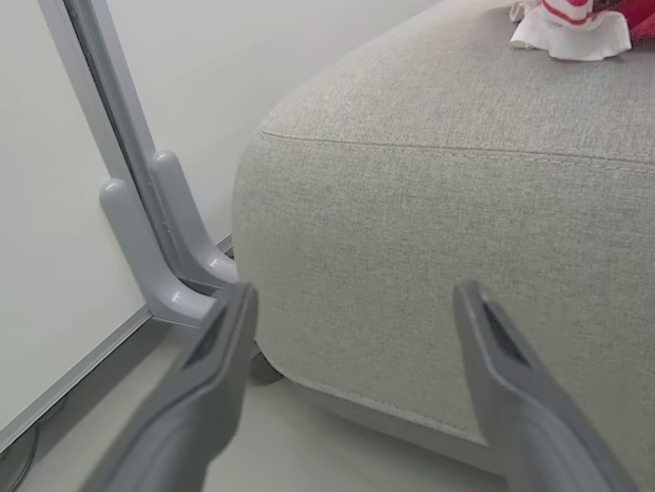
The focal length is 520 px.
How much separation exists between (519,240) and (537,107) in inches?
3.11

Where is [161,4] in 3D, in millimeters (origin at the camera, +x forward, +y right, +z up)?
(621, -192, 282)

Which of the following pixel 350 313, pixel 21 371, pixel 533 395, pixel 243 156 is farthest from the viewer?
pixel 21 371

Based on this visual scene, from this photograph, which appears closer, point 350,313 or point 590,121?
point 590,121

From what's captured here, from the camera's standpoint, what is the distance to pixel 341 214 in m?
0.339

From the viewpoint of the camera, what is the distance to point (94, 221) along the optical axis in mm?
586

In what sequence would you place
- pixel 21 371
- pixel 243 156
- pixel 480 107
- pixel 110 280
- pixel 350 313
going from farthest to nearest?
1. pixel 110 280
2. pixel 21 371
3. pixel 243 156
4. pixel 350 313
5. pixel 480 107

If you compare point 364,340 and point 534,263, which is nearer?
point 534,263

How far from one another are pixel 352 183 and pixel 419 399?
0.171m

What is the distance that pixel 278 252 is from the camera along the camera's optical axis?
38.9 cm

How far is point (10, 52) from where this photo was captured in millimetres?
486

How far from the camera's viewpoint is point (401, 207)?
1.029 ft

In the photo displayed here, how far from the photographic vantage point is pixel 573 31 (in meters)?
0.298

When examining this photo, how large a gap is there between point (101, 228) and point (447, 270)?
0.434 metres

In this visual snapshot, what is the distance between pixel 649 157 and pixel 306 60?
720 millimetres

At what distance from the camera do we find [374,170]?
324 millimetres

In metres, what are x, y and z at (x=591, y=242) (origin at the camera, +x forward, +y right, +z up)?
(0.256, 0.137, 0.002)

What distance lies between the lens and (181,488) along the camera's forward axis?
7.2 cm

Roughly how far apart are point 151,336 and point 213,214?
0.622 feet

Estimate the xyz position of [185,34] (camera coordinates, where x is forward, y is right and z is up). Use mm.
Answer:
(657, -174, 262)

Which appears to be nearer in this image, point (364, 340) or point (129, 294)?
point (364, 340)

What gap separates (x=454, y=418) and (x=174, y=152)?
0.478 m

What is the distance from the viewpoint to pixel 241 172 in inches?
16.19
